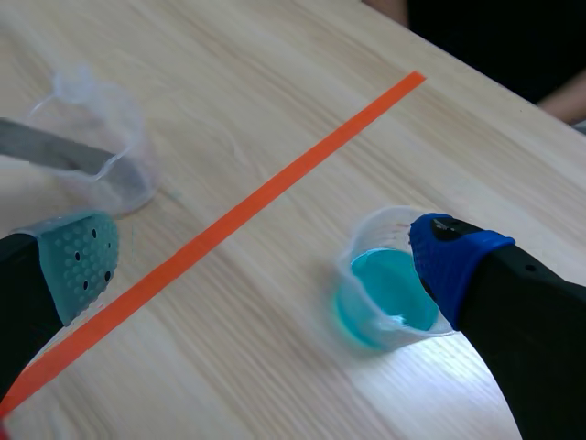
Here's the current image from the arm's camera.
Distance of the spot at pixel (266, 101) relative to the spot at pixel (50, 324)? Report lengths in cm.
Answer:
My estimate is 37.2 cm.
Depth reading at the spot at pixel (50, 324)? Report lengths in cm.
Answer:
Around 8.7 cm.
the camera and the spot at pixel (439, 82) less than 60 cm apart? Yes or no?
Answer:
yes
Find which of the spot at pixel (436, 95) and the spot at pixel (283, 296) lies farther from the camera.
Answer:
My answer is the spot at pixel (436, 95).
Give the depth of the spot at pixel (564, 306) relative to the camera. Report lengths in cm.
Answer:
Approximately 6.3 cm.
